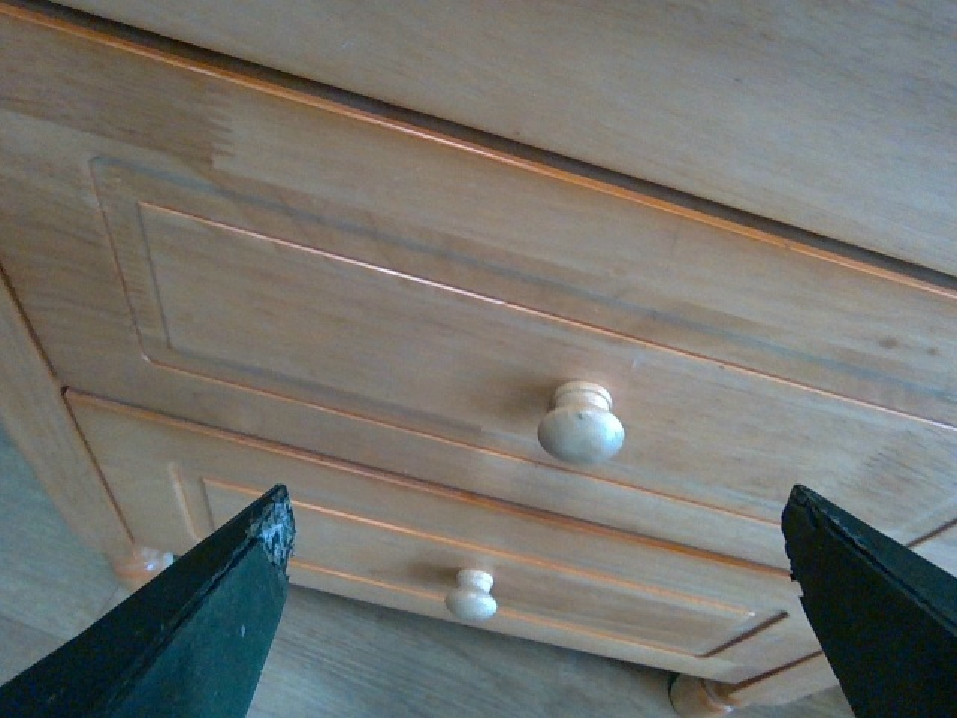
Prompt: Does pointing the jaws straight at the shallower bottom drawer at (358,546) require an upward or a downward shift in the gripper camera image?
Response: Move down in the image.

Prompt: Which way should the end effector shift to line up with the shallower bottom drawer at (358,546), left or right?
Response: Left, that's it.

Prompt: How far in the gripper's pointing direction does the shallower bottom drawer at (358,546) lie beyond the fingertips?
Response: The shallower bottom drawer at (358,546) is 0.133 metres ahead.

